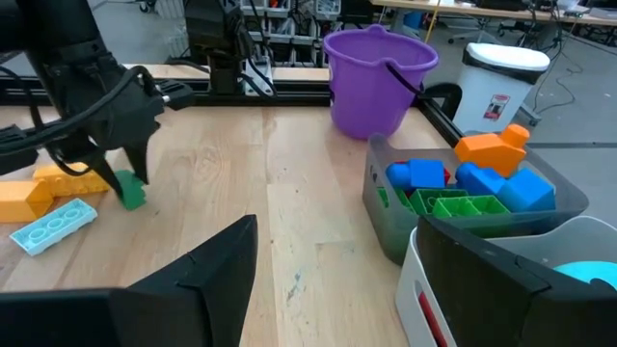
<question>Give a pixel on an orange brick, and its distance along the optical axis in meters.</question>
<answer>(43, 193), 0.33 m</answer>
<question>Which object, the spot at (530, 237) or the spot at (549, 119), has more distance to the camera?</question>
<answer>spot at (549, 119)</answer>
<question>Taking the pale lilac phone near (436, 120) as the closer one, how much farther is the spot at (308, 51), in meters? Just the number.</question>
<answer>pale lilac phone not found</answer>
<question>Estimate the real-world distance between the tape measure near (153, 238) and the spot at (542, 51). Report lengths in meters. Just the number.</question>
<answer>tape measure not found</answer>
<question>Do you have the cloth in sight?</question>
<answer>no</answer>
<question>The spot at (569, 240) is how far from the camera, in meters? Just the number.</question>
<answer>0.28</answer>
